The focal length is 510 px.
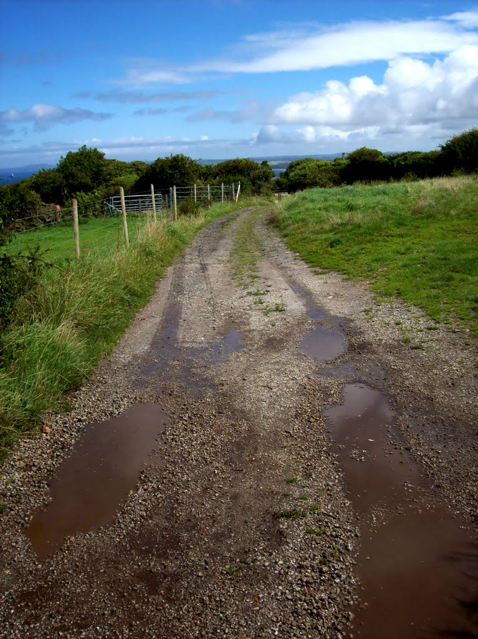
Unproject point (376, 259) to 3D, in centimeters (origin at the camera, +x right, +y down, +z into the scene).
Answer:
(350, -152, 1309)

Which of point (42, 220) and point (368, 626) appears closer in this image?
point (368, 626)

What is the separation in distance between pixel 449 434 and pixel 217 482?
238 centimetres

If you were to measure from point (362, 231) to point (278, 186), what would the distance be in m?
32.3

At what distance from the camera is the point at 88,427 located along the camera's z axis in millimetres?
5609

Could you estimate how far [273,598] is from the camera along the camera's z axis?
325 centimetres

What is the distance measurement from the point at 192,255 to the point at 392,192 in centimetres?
1127

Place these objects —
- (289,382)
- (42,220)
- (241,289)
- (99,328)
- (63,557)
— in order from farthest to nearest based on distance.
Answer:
(42,220) > (241,289) > (99,328) > (289,382) > (63,557)

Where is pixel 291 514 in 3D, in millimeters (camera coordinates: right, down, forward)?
(415, 1527, 4016)

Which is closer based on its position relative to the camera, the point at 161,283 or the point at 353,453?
the point at 353,453

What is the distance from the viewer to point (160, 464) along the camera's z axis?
4.82 metres

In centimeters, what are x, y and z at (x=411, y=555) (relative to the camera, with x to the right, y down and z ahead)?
(122, 167, 363)

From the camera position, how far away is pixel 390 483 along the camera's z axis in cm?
441

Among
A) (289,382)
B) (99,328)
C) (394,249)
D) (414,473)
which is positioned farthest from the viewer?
(394,249)

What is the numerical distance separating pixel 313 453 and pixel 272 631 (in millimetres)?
1996

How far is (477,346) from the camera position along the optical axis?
716 centimetres

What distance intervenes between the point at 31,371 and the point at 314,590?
4.12 metres

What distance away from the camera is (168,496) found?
4.32m

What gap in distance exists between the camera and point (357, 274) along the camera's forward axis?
12.1 m

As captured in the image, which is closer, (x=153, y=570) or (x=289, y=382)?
(x=153, y=570)

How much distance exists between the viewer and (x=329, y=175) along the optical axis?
138 ft

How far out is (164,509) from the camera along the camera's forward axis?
4156mm

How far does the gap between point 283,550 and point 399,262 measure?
9852 millimetres
